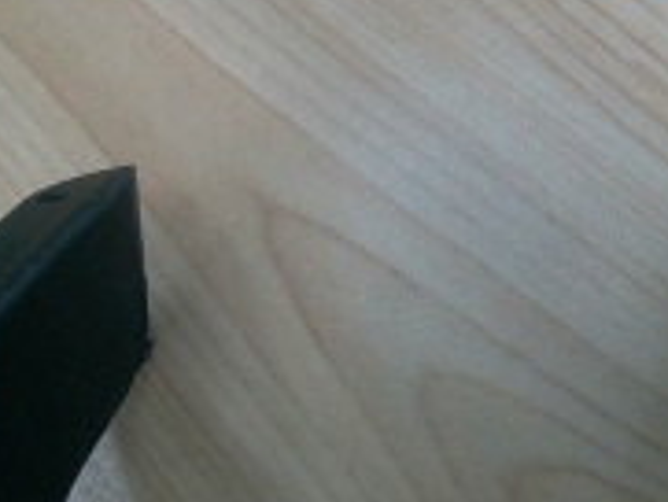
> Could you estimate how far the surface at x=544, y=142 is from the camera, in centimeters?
11.2 centimeters
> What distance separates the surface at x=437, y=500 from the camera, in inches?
3.7 inches
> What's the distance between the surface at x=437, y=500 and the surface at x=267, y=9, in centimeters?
7.6 centimeters
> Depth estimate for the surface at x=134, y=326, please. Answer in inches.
3.8 inches
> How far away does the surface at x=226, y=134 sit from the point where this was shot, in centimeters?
11.5 centimeters
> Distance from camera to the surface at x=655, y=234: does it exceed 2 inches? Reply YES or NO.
YES
